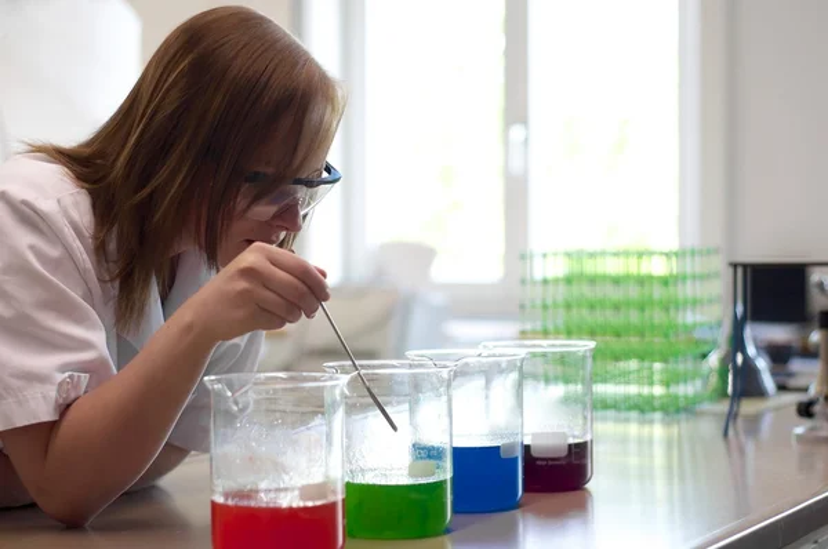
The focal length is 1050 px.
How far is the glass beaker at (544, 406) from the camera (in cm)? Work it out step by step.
Edge pixels: (540, 339), (540, 492)
True size: about 16.1 cm
Size in pixels = 492 - 339 = 153 px
Depth = focal length * true size / size in pixels = 1050 * 16.1 / 153 = 110.5 cm
